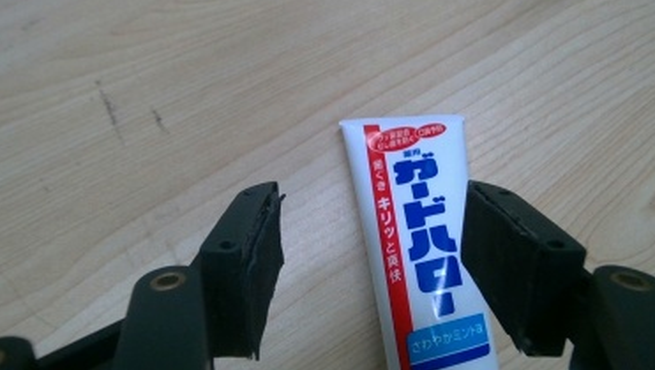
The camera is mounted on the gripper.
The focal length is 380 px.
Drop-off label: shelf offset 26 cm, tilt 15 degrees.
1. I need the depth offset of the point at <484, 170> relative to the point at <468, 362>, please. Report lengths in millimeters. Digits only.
57
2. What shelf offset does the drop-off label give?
26 cm
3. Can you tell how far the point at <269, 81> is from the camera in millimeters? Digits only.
205
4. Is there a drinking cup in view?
No, there is no drinking cup in view.
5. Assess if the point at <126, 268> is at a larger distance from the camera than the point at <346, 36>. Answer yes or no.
No
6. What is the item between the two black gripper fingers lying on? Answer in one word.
Table
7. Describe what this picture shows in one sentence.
A white toothpaste tube with blue and red Japanese lettering lies on a pale wood-grain table between two black gripper fingers.
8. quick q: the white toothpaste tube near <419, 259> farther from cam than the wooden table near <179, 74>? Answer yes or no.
No
